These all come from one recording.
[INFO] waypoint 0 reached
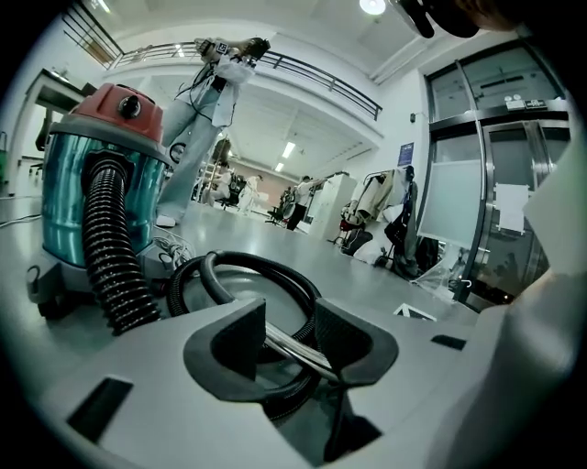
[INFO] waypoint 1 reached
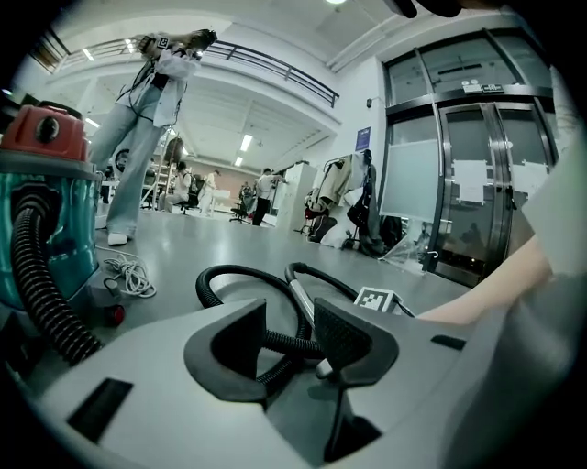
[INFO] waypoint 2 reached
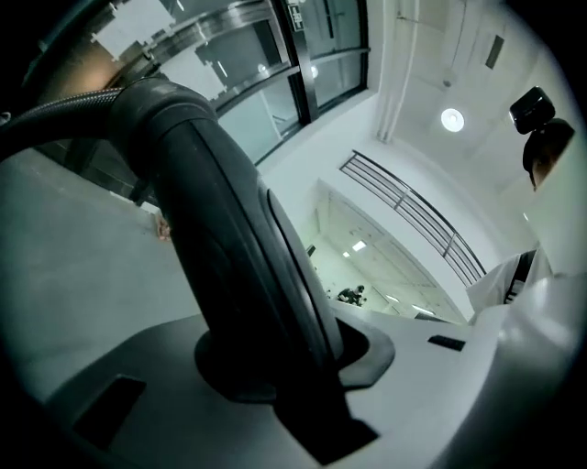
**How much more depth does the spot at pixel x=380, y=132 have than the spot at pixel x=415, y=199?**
1.5 ft

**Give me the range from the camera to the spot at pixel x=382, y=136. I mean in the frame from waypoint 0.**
8.0 ft

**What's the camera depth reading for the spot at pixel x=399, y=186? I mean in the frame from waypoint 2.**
8.7 ft

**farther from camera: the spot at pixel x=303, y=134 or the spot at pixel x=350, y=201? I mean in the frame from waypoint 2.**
the spot at pixel x=350, y=201

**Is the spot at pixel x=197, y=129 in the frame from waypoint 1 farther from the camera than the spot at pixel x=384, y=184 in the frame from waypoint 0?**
yes

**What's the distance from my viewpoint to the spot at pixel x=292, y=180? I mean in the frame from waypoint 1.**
11.1 ft

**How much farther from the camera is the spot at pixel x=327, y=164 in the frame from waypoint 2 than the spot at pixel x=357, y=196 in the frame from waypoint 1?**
2.8 ft

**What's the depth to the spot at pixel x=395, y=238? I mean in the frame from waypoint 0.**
5.2 ft

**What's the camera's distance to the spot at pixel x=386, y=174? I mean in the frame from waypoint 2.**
9.2 ft

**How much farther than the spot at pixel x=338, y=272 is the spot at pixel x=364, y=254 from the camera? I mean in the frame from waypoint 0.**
2.6 ft

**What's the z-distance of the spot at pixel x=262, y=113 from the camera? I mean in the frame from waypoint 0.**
8.7 ft

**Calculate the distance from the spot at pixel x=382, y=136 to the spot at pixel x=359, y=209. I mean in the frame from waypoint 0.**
6.8 ft

